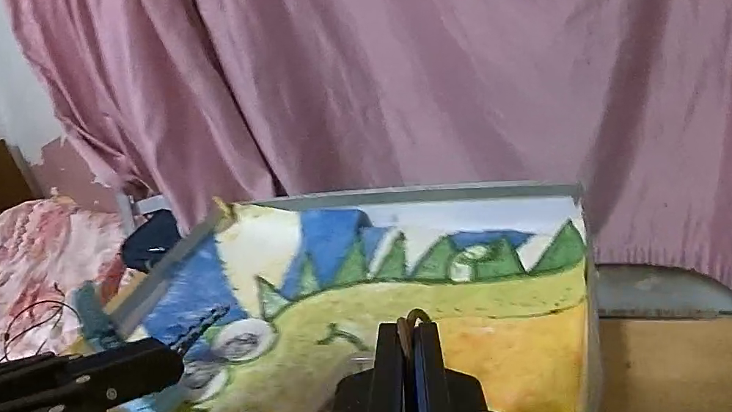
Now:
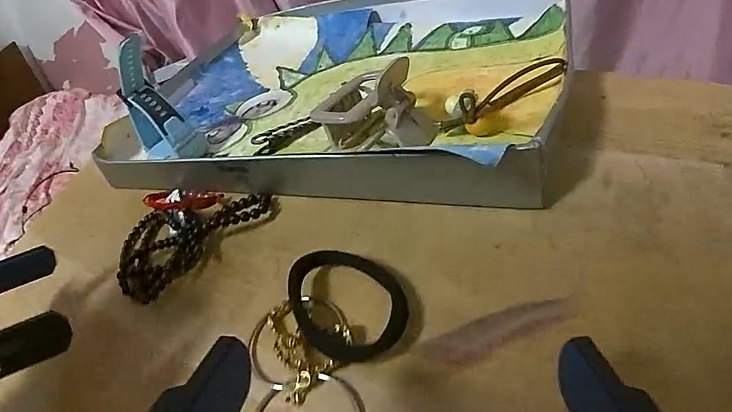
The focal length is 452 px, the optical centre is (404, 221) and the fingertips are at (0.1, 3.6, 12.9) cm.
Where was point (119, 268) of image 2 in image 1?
out of view
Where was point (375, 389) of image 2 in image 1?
out of view
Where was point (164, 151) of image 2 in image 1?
[142, 410]
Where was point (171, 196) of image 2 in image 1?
out of view
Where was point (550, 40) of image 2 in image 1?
[568, 282]
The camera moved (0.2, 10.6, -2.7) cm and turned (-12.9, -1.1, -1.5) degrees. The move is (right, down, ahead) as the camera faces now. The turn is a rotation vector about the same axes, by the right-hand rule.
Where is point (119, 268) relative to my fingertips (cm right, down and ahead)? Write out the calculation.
Match in image 1: out of view, so can't triangulate
Depth ≈ 23.6 cm
Right of the camera ≈ -17.5 cm
Down from the camera ≈ 2.8 cm
Offset = (right, down, depth) − fingertips = (-17.5, 2.8, 23.6) − (0.1, 3.6, 12.9) = (-17.6, -0.8, 10.7) cm
Between the fingers? no
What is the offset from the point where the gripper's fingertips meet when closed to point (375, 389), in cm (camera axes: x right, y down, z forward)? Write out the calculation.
Match in image 1: out of view, so can't triangulate
Depth ≈ 15.7 cm
Right of the camera ≈ -1.0 cm
Down from the camera ≈ 6.1 cm
Offset = (right, down, depth) − fingertips = (-1.0, 6.1, 15.7) − (0.1, 3.6, 12.9) = (-1.1, 2.5, 2.8) cm
Between the fingers? no
